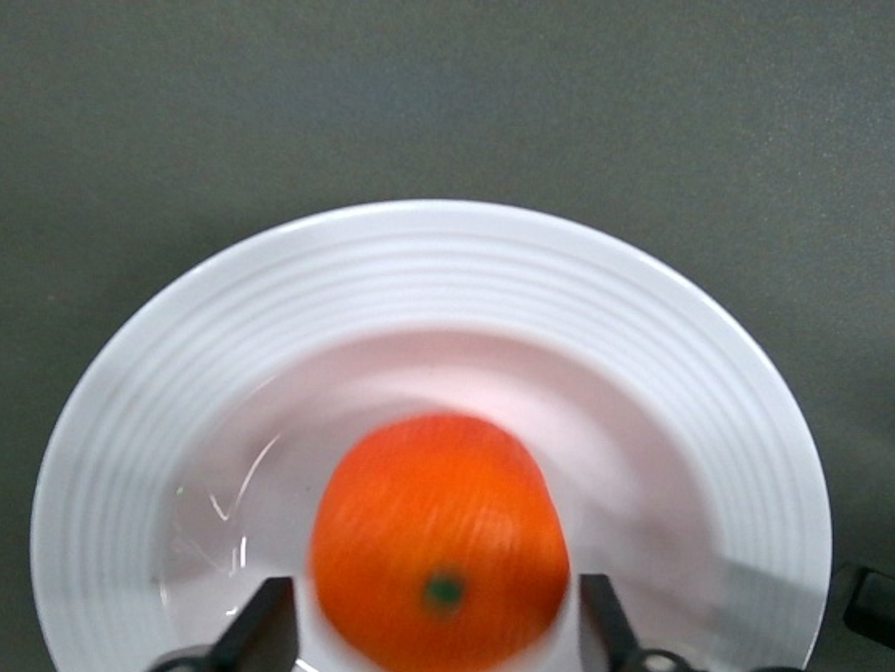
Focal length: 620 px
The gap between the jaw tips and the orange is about 0.041 m.
